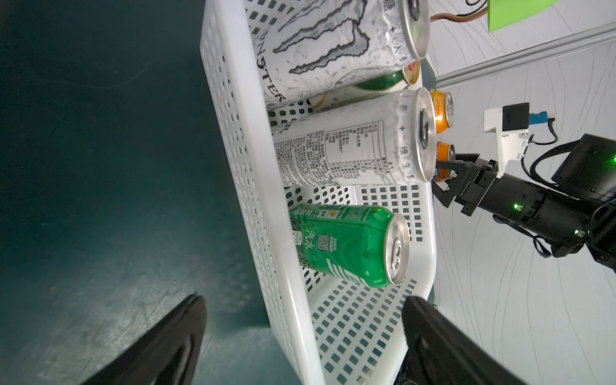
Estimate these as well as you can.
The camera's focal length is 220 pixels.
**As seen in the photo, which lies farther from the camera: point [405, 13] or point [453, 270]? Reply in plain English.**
Seen from the camera, of point [405, 13] and point [453, 270] the further one is point [453, 270].

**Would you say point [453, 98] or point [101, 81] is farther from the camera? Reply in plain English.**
Of the two, point [453, 98] and point [101, 81], the farther is point [453, 98].

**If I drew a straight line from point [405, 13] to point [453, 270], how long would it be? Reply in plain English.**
Going straight from point [405, 13] to point [453, 270] covers 32 inches.

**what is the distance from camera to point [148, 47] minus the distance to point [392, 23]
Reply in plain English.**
The difference in camera distance, point [148, 47] minus point [392, 23], is 2 inches.

